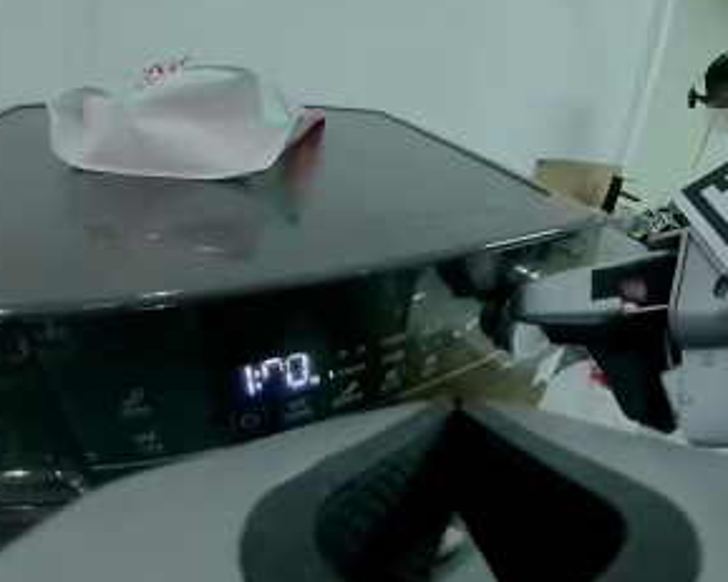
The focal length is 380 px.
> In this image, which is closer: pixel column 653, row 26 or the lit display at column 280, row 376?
lit display at column 280, row 376
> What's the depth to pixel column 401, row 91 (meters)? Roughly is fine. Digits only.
0.89
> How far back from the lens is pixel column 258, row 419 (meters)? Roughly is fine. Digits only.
0.20
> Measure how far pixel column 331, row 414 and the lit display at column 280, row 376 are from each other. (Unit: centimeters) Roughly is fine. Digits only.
4
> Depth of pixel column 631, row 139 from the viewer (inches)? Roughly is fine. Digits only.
53
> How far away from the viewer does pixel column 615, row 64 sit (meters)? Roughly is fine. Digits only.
1.10
